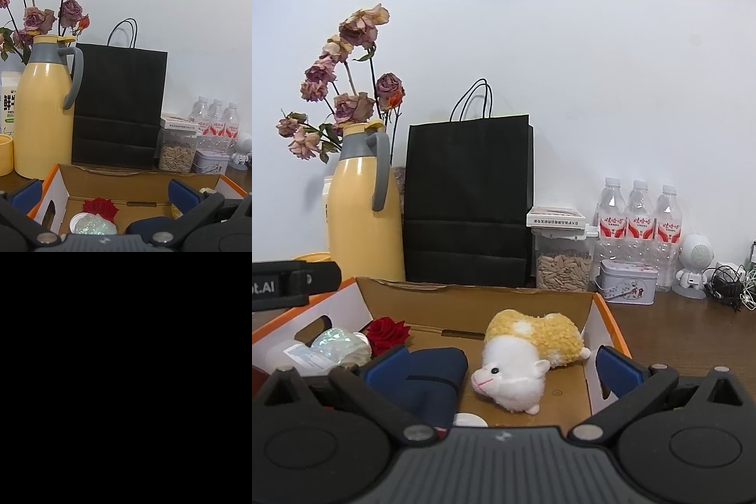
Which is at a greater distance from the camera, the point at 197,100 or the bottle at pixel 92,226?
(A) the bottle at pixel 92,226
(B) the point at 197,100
B
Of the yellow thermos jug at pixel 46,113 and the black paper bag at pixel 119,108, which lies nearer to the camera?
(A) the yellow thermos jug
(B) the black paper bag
A
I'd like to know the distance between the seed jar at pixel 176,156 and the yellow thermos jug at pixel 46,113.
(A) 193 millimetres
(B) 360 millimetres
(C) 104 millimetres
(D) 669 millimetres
B
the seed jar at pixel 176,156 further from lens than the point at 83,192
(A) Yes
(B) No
A
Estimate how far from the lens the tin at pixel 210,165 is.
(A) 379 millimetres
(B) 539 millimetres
B
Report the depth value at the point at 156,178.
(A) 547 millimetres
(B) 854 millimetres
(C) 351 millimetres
C
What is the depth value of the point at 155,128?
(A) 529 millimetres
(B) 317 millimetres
A
